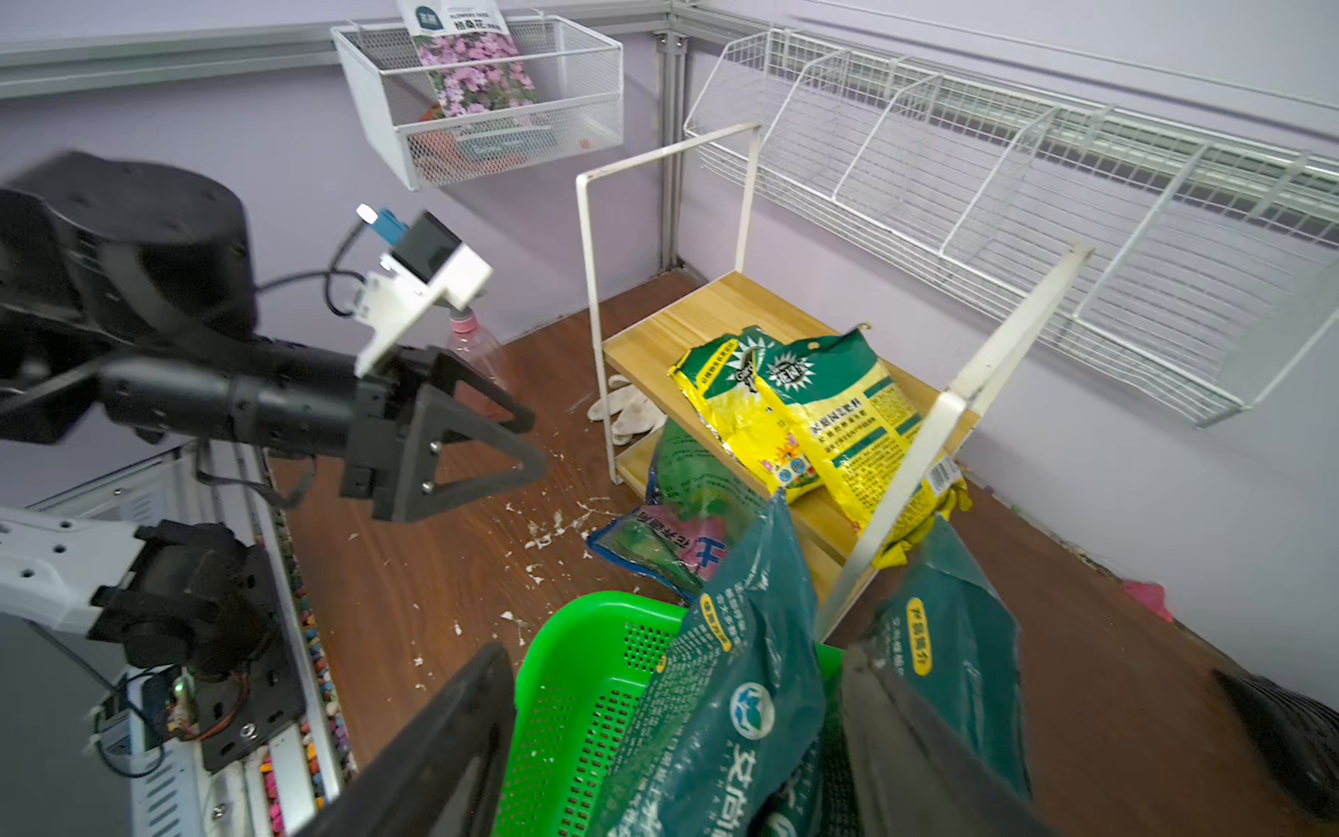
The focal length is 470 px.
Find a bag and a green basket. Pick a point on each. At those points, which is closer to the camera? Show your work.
Bag: pixel (713, 373), depth ~ 37.0 cm
Green basket: pixel (597, 649), depth ~ 42.2 cm
Comparison: 37.0 < 42.2
Closer to the camera: bag
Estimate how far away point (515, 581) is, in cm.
51.1
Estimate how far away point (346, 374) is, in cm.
25.3
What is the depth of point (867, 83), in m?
0.536
